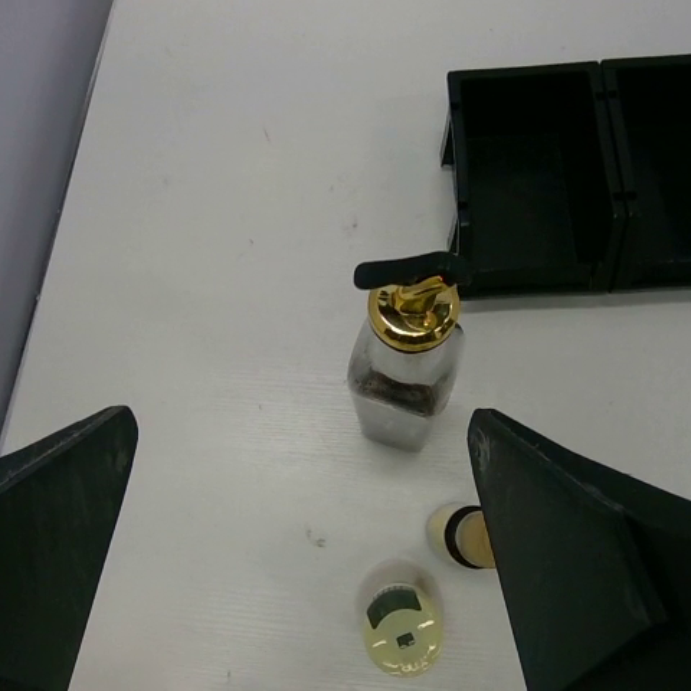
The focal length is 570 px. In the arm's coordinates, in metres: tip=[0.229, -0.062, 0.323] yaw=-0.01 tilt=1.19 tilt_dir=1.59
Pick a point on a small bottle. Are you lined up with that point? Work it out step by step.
Small bottle: pixel (406, 353)
Going straight down, the gripper lands at: (345, 495)
Gap right in the picture ≈ 0.034 m
Gap up in the picture ≈ 0.038 m
Picture right, in the arm's axes = (cos(yaw), sin(yaw)) = (cos(-0.01), sin(-0.01)) = (1.000, -0.010)
Picture up, in the arm's axes = (-sin(yaw), cos(yaw)) = (0.010, 1.000)
Move = gap right × picture right + gap up × picture up = 0.034 × (1.000, -0.010) + 0.038 × (0.010, 1.000) = (0.034, 0.038) m
New position = tip + move = (0.229, -0.062) + (0.034, 0.038) = (0.263, -0.024) m
Length of the move = √(0.034² + 0.038²) = 0.051 m
Lined up (within 0.02 m)? 0.051 ≥ 0.02, so no
